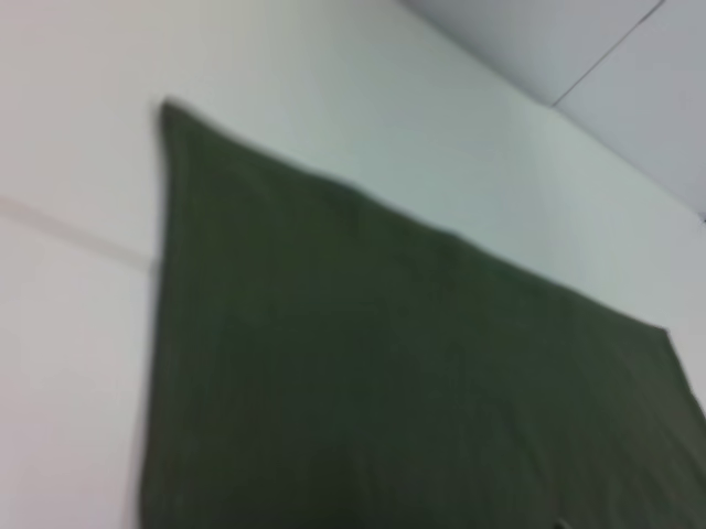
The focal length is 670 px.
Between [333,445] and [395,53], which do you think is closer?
[333,445]

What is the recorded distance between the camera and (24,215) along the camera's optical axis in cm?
29.0

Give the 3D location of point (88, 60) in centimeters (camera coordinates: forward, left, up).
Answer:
(38.0, 14.4, 11.7)

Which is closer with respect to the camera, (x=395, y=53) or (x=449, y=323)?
(x=449, y=323)

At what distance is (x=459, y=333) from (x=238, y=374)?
7.01 inches

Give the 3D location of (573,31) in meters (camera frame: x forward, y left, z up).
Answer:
(0.857, -0.287, 0.301)

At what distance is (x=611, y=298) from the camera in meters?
0.640

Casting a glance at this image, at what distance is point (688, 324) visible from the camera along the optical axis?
2.384ft

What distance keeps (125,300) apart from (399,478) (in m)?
0.153

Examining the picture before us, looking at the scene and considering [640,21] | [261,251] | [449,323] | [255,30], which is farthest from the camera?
[640,21]

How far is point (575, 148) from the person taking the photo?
2.907 ft

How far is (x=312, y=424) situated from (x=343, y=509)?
0.131ft

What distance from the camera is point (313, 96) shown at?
1.709ft

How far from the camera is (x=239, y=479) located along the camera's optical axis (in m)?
0.268

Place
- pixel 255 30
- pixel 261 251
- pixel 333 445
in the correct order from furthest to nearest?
1. pixel 255 30
2. pixel 261 251
3. pixel 333 445

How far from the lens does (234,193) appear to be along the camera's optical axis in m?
0.381

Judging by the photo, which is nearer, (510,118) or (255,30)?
(255,30)

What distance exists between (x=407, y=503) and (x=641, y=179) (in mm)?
834

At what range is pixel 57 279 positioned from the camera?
0.281 metres

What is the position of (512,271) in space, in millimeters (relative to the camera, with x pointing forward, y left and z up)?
(533, -132, -2)

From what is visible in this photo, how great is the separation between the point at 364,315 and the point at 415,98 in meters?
0.330

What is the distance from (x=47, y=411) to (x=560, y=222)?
1.818ft

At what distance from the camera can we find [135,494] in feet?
0.805
